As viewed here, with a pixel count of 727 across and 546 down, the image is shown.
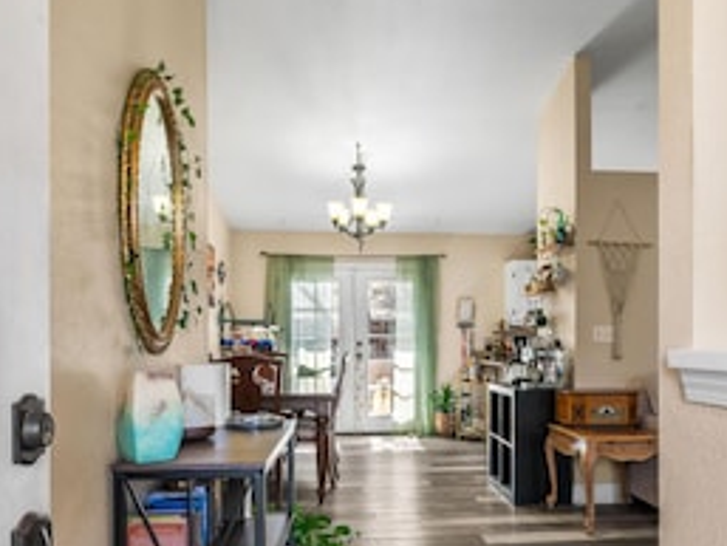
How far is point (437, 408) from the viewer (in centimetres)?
721

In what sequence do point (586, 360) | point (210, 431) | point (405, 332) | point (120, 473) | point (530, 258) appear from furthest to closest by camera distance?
1. point (405, 332)
2. point (530, 258)
3. point (586, 360)
4. point (210, 431)
5. point (120, 473)

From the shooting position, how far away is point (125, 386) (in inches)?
69.6

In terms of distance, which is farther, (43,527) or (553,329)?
(553,329)

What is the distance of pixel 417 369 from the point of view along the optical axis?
24.3 feet

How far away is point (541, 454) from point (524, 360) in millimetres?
975

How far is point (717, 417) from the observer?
100cm

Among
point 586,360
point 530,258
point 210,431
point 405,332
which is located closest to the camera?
point 210,431

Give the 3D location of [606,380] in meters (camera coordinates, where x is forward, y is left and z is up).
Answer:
(4.00, -1.62, -0.72)

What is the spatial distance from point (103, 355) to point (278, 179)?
4682mm

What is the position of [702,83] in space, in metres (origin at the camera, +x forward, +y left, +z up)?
(1.12, -0.61, 0.33)

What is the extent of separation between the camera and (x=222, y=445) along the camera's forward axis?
1866mm

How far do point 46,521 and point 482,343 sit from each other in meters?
6.90

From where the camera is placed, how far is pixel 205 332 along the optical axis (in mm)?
2784

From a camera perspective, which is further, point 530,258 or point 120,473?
point 530,258

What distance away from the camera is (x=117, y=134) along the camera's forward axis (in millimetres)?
1782

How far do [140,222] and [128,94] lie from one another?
343 millimetres

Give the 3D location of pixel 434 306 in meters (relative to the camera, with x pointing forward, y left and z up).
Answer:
(7.45, -0.89, -0.45)

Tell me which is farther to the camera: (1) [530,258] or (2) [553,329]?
(1) [530,258]

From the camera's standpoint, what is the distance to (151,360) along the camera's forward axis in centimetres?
198

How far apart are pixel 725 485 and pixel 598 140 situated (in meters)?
4.74

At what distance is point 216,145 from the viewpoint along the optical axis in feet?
18.0

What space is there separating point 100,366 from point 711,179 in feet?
4.60
